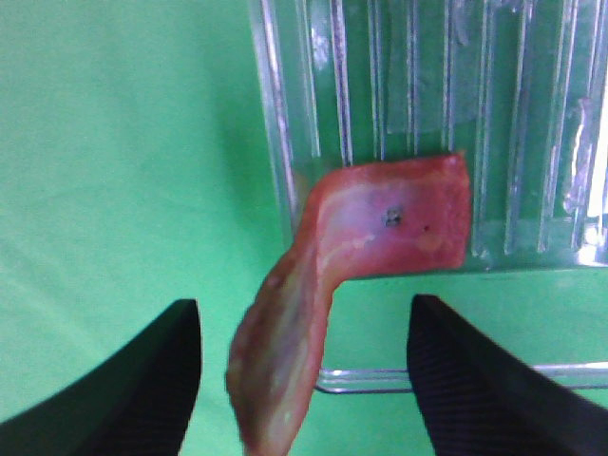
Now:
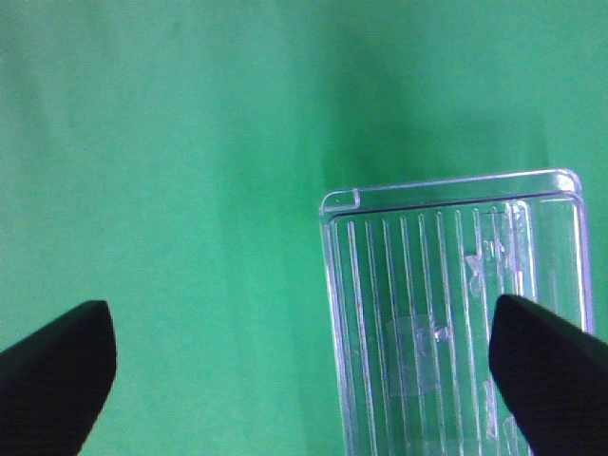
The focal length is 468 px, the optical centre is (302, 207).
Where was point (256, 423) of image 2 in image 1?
[147, 182]
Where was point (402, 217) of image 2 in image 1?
out of view
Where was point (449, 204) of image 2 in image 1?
out of view
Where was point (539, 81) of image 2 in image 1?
out of view
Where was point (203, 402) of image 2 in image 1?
[46, 145]
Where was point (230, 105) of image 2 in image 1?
out of view
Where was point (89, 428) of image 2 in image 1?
on the gripper
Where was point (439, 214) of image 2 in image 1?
out of view
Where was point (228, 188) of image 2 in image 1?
out of view
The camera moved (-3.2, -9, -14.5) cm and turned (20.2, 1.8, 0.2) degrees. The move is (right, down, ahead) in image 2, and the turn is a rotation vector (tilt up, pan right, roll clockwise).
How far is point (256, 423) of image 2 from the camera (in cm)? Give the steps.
Same point in image 1: (147, 182)
Lens distortion: small
With the camera's turn undone = (147, 182) rotated by (-20.2, -1.8, -0.2) degrees = (123, 353)
Shift in x = 123 - 256 = -133 px
Pixels from centre = 123 - 302 = -179 px
Depth = (focal length * move right - pixels from centre * move ahead) / shift = (468 * (-3.2) - (-179) * (-14.5)) / (-133) = (-1497.6 - 2595.5) / (-133) = -4093.1 / (-133) = 30.8 cm
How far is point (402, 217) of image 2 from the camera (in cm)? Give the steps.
Same point in image 1: out of view, so can't triangulate
Depth by eye ~ 29.2 cm
